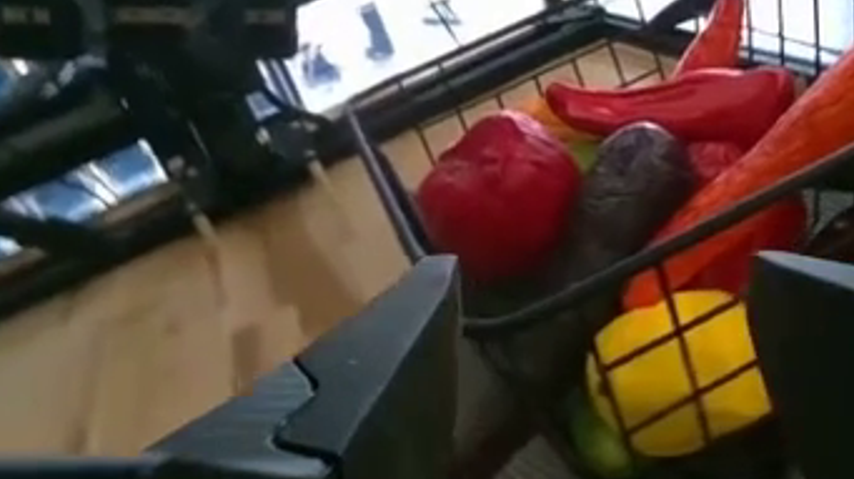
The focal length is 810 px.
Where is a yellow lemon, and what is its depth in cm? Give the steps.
Position in the image: (649, 382)
Opposite edges: (650, 306), (702, 447)
Apparent size = √((702 − 650)² + (447 − 306)²) = 150 px
Real size ≈ 5.0 cm
Distance = focal length × real size / apparent size = 810 × 5.0 / 150 = 27.0 cm
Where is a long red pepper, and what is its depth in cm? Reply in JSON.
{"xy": [715, 106], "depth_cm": 33.9}
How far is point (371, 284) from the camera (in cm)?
52.2
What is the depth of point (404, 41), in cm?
369.1
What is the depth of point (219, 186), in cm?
71.3
